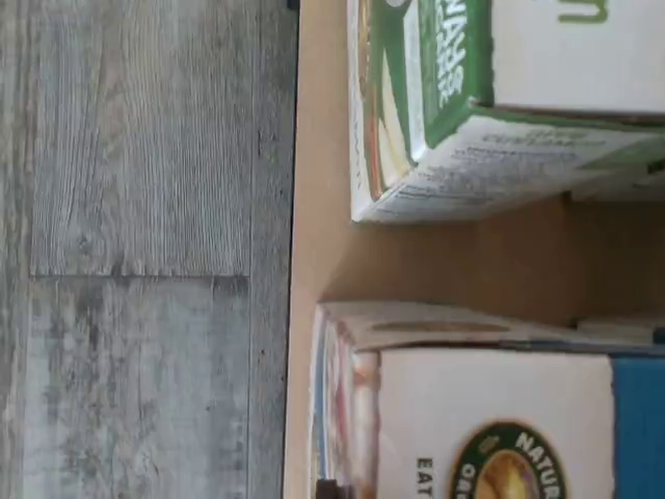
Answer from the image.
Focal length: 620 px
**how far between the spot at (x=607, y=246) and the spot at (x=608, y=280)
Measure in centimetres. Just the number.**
1.7

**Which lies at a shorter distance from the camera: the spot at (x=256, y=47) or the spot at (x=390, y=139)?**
spot at (x=390, y=139)

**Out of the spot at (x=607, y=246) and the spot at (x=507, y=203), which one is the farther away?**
spot at (x=607, y=246)

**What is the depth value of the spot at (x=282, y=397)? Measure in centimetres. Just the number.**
39.0

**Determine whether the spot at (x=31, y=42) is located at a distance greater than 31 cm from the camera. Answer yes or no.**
Yes

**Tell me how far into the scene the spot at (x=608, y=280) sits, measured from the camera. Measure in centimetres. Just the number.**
32.5

